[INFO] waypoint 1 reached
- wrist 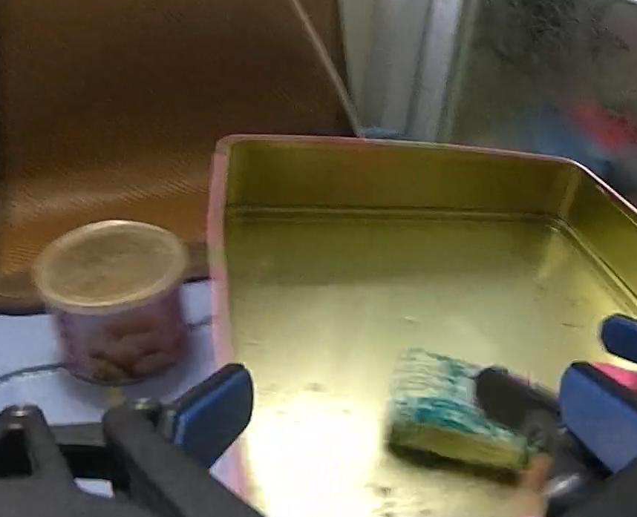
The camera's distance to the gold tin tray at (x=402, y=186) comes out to 17.0 inches.
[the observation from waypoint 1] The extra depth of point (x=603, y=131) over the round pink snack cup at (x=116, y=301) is 8.4 inches.
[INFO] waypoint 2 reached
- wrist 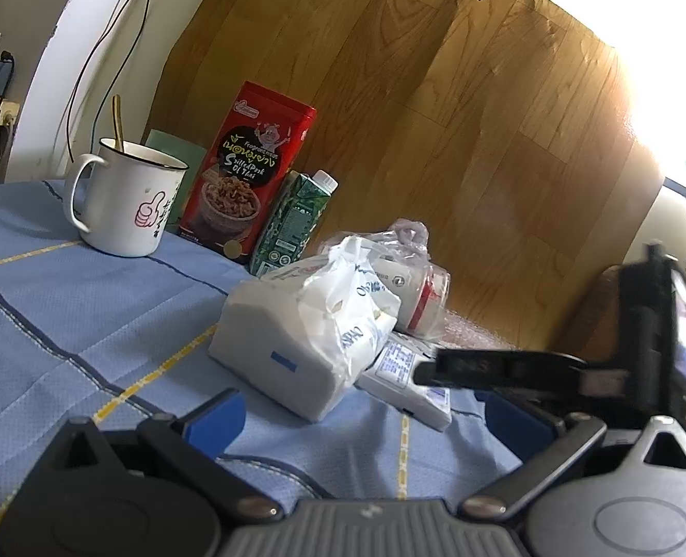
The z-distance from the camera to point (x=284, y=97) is 14.4 inches.
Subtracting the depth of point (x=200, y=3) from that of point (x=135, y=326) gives -8.8 inches.
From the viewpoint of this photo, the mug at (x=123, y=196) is 10.6 inches away.
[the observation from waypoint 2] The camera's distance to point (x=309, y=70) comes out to 18.3 inches.
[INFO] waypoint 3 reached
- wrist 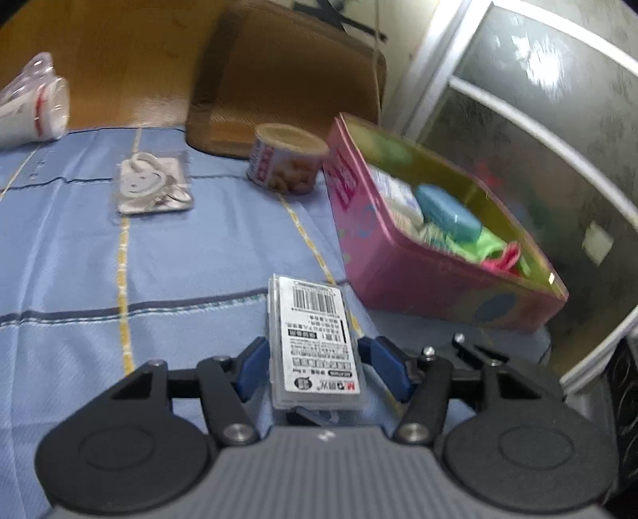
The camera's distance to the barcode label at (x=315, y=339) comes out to 6.4 inches.
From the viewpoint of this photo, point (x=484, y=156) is 20.9 inches away.
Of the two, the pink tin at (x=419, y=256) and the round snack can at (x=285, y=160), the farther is the round snack can.
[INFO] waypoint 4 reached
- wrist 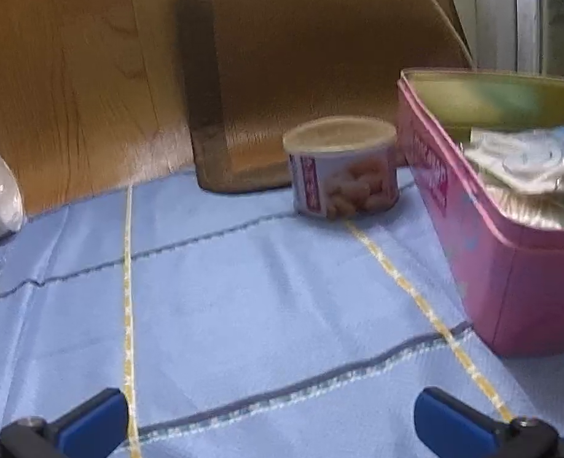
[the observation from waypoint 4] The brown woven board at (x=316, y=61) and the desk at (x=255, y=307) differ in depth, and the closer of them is the desk.
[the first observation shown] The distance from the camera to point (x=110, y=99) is 17.2 inches.
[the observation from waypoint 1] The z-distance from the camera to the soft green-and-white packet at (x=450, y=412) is 9.4 inches.
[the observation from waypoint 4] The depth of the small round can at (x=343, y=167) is 12.1 inches.
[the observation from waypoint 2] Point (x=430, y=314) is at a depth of 16.8 inches.
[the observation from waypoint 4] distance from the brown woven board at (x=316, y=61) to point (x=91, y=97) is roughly 10.3 inches
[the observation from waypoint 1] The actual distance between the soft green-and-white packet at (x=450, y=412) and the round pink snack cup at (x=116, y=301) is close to 6.6 inches.
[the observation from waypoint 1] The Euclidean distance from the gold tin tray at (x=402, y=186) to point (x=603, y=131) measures 8.7 inches.
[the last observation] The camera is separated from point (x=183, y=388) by 7.8 inches.
